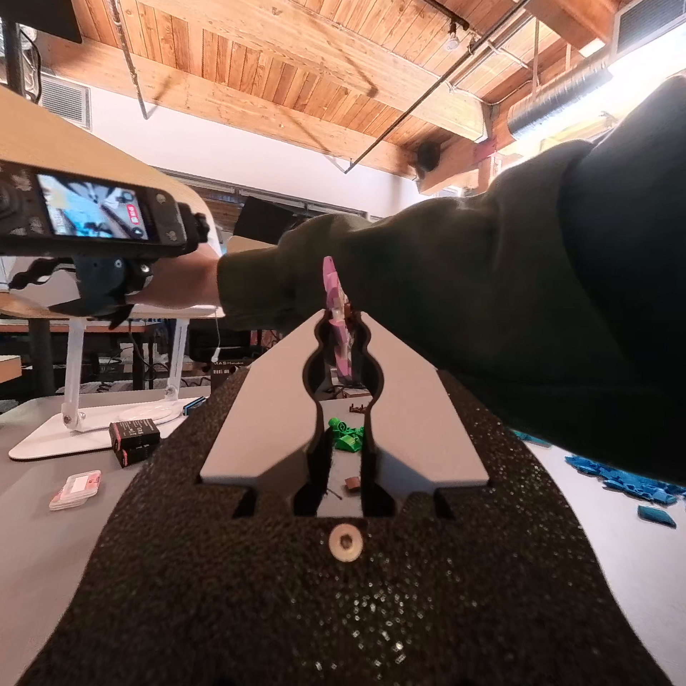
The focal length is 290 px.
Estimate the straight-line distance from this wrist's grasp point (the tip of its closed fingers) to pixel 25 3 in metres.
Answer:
0.721

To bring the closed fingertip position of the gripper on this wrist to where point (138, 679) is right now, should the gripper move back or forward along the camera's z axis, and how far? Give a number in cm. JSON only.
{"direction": "back", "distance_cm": 11.5}

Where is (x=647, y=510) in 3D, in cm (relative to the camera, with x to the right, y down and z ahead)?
(25.3, 13.9, 23.9)

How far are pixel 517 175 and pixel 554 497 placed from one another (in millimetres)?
158

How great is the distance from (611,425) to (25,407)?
68.5 cm

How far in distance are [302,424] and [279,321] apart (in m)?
0.202

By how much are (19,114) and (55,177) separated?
0.133 m

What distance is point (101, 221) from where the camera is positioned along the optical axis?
0.542ft

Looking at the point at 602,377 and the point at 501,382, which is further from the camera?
the point at 501,382

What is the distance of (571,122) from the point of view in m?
2.532

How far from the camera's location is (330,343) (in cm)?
13.2

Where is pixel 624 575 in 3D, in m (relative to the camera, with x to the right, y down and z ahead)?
(0.179, 0.147, 0.183)

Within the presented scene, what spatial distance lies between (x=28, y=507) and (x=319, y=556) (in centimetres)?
31.2

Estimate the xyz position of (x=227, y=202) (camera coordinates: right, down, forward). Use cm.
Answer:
(-147.8, -179.7, 366.9)

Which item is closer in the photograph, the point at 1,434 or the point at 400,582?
the point at 400,582

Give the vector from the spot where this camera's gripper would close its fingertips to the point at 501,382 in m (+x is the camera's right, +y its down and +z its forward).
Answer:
(0.085, 0.037, 0.003)

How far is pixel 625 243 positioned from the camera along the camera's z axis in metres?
0.110

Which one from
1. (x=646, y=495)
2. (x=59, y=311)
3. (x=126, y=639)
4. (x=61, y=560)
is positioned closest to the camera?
(x=126, y=639)

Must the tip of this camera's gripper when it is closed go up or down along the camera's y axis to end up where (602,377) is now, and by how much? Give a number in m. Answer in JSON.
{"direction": "down", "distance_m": 0.030}

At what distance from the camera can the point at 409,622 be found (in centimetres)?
4.1

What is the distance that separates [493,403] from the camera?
165mm

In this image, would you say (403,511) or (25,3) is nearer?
(403,511)

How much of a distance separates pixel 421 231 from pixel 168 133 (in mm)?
4282

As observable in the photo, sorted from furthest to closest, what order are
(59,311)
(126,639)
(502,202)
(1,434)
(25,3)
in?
(25,3)
(1,434)
(59,311)
(502,202)
(126,639)

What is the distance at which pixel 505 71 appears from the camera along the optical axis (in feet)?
10.022

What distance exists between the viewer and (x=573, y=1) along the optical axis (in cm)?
210.9

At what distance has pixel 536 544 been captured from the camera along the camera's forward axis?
0.175 ft
